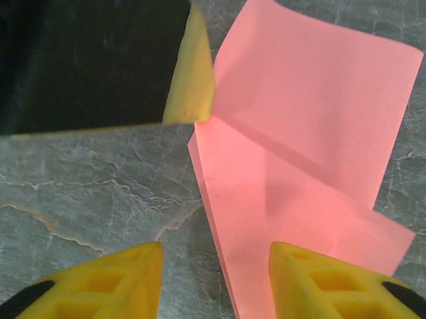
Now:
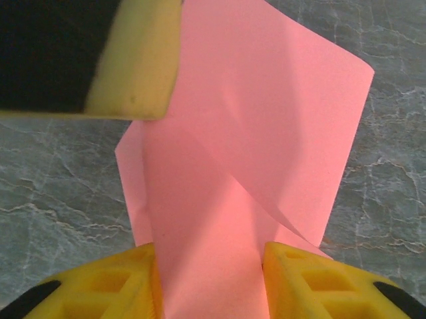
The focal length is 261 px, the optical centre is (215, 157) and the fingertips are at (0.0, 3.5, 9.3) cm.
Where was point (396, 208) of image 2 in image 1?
[423, 200]
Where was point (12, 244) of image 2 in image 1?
[102, 208]
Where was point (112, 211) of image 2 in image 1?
[168, 188]
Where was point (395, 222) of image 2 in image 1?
[421, 214]
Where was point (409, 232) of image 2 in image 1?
out of view
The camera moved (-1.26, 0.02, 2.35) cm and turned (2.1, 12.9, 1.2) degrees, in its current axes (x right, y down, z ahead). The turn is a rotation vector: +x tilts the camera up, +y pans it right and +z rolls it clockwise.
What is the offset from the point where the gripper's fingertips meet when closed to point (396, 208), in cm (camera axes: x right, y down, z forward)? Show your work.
In image 1: (423, 200)
Lens distortion: small
With the camera's turn undone = (423, 200) rotated by (-2.1, -12.9, -1.2) degrees = (342, 200)
Shift in x = 342 − 396 = -54 px
Pixels from centre = 342 − 215 = 127 px
Depth = (focal length × move right − pixels from centre × move ahead) ÷ shift = (261 × (-1.26) − 127 × 2.35) ÷ (-54) = (-328.86 − 298.45) ÷ (-54) = -627.31 ÷ (-54) = 11.6 cm
Right of the camera = (x − centre x) × depth ÷ focal length = (396 − 215) × 11.6 ÷ 261 = 8.0 cm
Down from the camera = (y − centre y) × depth ÷ focal length = (208 − 157) × 11.6 ÷ 261 = 2.3 cm
From the fingertips = (right, down, depth) − fingertips = (8.0, 2.3, 11.6) − (0.0, 3.5, 9.3) = (8.0, -1.2, 2.3) cm
Would closing now pinch that exact spot? no
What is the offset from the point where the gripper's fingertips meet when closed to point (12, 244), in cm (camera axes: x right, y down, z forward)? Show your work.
In image 1: (102, 208)
Lens distortion: small
With the camera's turn undone = (102, 208) rotated by (-2.1, -12.9, -1.2) degrees = (23, 229)
Shift in y = 229 − 244 = -15 px
Pixels from centre = 229 − 157 = 72 px
Depth = (focal length × move down − pixels from centre × move ahead) ÷ shift = (261 × 0.02 − 72 × 2.35) ÷ (-15) = (5.22 − 169.2) ÷ (-15) = -163.98 ÷ (-15) = 10.9 cm
Right of the camera = (x − centre x) × depth ÷ focal length = (12 − 215) × 10.9 ÷ 261 = -8.5 cm
Down from the camera = (y − centre y) × depth ÷ focal length = (244 − 157) × 10.9 ÷ 261 = 3.6 cm
From the fingertips = (right, down, depth) − fingertips = (-8.5, 3.6, 10.9) − (0.0, 3.5, 9.3) = (-8.5, 0.1, 1.6) cm
Would closing now pinch that exact spot? no
